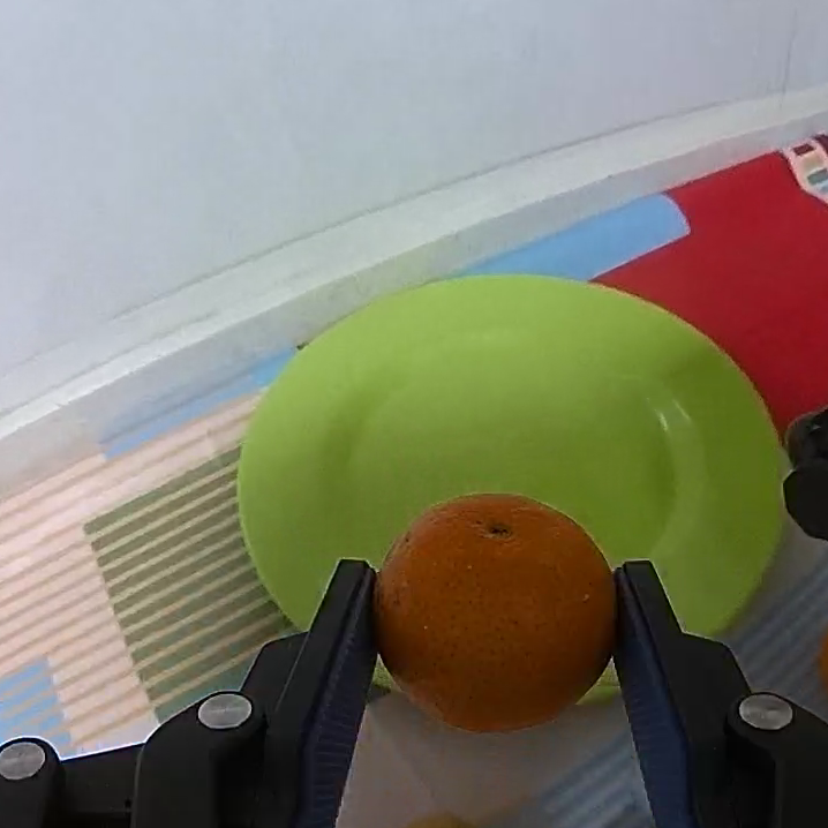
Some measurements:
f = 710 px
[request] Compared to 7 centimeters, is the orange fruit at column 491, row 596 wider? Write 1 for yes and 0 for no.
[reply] 0
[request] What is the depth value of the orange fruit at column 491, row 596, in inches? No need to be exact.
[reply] Approximately 4 inches.
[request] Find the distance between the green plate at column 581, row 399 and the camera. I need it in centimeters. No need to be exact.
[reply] Around 31 centimeters.
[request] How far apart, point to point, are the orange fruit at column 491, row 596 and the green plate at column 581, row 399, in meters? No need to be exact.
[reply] Somewhere around 0.22 meters.
